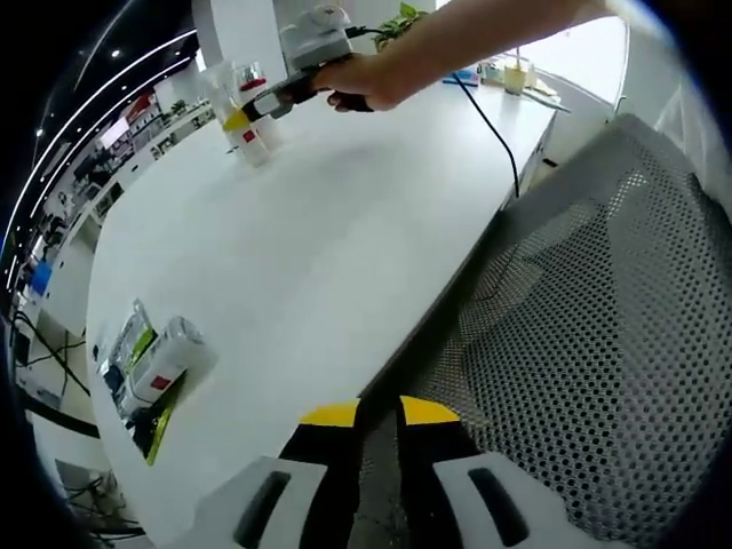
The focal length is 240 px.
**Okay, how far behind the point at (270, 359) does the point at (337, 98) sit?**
8.0 centimeters.

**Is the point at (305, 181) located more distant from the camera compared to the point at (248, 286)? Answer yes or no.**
Yes.

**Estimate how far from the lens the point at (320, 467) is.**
5.7 centimeters.

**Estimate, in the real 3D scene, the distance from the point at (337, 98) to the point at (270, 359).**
29.5 centimeters.

